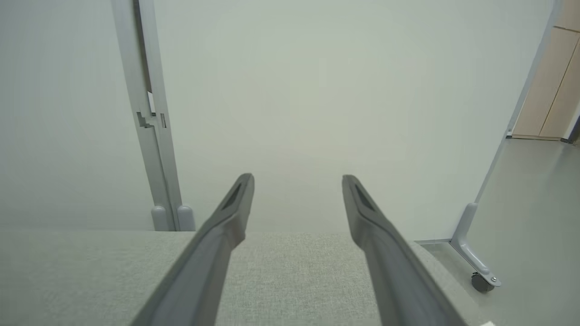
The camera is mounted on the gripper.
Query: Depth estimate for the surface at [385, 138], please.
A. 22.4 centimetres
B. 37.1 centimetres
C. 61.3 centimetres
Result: C
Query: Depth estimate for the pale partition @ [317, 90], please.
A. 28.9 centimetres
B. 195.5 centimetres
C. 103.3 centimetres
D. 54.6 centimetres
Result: D
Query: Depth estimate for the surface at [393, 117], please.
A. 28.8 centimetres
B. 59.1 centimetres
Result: B
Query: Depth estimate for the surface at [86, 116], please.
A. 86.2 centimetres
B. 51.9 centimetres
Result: B
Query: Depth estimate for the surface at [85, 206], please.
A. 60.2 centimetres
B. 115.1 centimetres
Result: A
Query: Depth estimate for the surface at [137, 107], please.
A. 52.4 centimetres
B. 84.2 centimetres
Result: A
